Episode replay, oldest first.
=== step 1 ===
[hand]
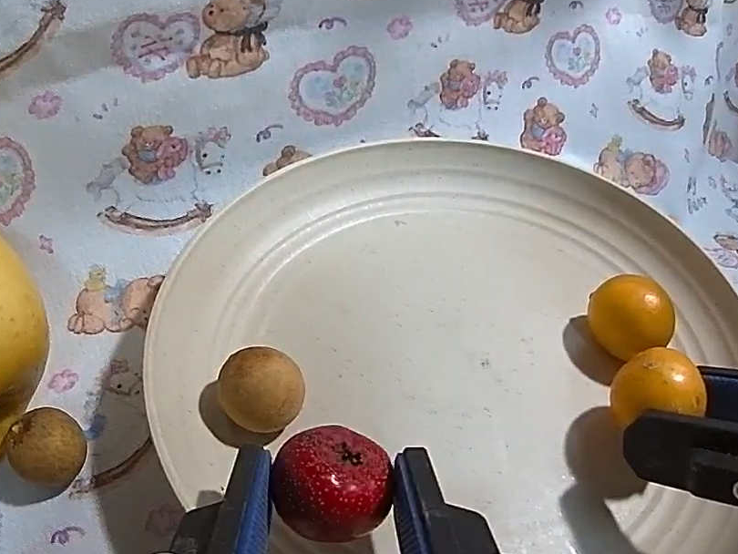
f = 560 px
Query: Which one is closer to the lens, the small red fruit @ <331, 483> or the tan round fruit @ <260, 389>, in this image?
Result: The small red fruit
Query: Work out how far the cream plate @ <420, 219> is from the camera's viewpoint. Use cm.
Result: 21.2cm
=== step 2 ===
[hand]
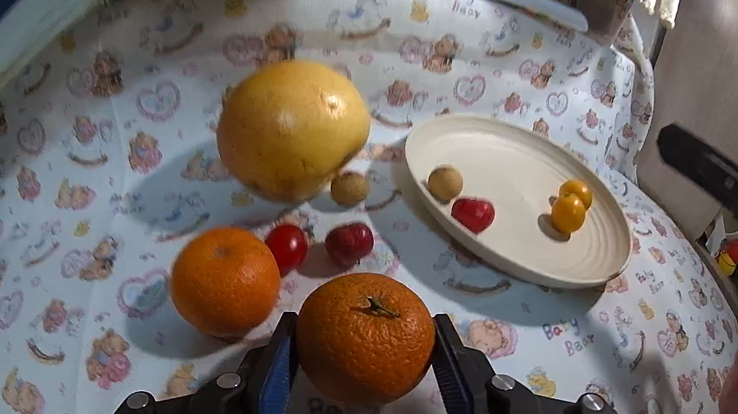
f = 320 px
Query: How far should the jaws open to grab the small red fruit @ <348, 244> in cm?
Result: 2.6cm
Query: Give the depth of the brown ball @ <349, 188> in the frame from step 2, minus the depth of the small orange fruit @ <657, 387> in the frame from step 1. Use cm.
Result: 7.0cm
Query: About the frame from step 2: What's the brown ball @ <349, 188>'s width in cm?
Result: 2.5cm
